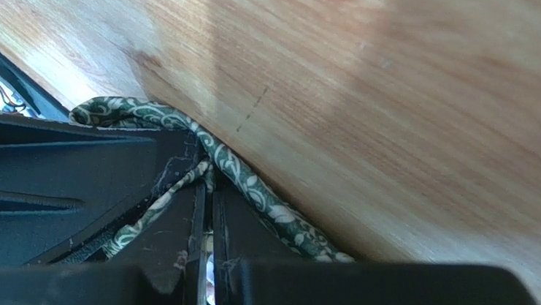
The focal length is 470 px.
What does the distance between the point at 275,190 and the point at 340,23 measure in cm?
8.1

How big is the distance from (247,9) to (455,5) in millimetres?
31

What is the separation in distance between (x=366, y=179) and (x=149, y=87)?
0.08 m

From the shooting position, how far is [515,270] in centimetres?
7.7

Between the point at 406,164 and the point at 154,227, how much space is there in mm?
51

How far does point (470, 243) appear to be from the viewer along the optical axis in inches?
3.14

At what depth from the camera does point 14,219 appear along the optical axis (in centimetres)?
11.9

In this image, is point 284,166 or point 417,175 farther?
point 284,166

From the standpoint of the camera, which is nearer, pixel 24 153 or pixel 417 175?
pixel 417 175

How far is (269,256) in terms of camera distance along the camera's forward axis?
84 millimetres

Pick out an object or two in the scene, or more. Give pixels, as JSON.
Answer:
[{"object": "tie", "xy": [237, 173]}]

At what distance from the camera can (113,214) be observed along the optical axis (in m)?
0.12

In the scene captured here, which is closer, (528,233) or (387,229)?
(528,233)

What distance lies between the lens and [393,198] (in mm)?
85

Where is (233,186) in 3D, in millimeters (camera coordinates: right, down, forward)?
(-10, 9, 128)

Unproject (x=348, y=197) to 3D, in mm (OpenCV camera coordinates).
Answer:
(16, 9, 99)

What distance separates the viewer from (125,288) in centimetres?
3.4

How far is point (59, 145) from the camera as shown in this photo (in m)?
0.13
